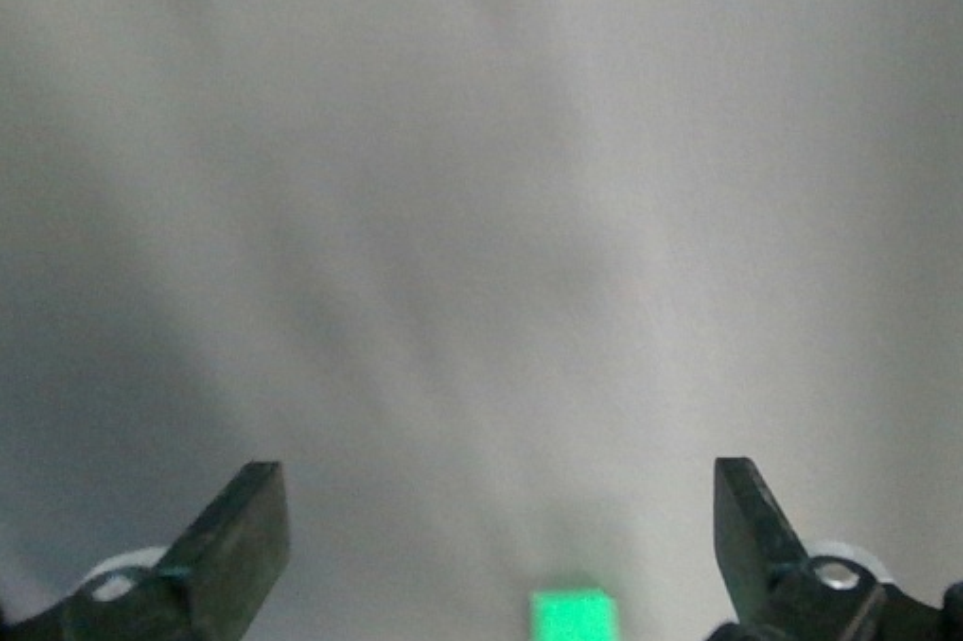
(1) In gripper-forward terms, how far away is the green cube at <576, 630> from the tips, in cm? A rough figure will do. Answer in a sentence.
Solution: In the gripper's forward direction, the gap from the tips to the green cube at <576, 630> measures 16 cm.
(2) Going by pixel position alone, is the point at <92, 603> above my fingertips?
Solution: No.
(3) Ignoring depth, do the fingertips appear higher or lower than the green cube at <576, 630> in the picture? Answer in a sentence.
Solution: In the picture, the fingertips appear higher than the green cube at <576, 630>.
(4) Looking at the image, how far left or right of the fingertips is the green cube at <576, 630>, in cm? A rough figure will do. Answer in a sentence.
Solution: In the left-right direction, the green cube at <576, 630> is displaced from the claw by 2 cm to the right.
